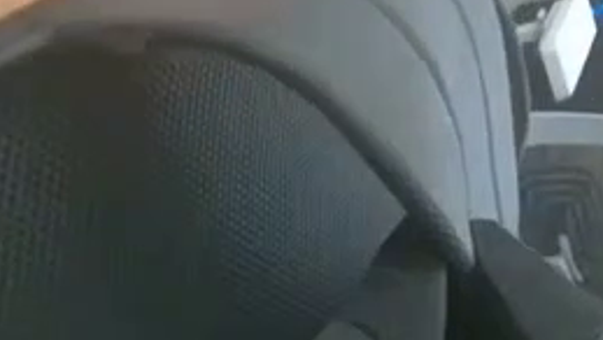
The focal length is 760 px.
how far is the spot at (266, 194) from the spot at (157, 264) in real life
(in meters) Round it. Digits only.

0.02

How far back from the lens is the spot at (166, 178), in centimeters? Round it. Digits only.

12

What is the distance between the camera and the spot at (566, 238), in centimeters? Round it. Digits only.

118

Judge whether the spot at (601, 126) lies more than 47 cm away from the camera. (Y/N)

Y

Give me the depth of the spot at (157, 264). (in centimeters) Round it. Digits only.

12

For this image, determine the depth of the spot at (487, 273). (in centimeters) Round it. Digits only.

8

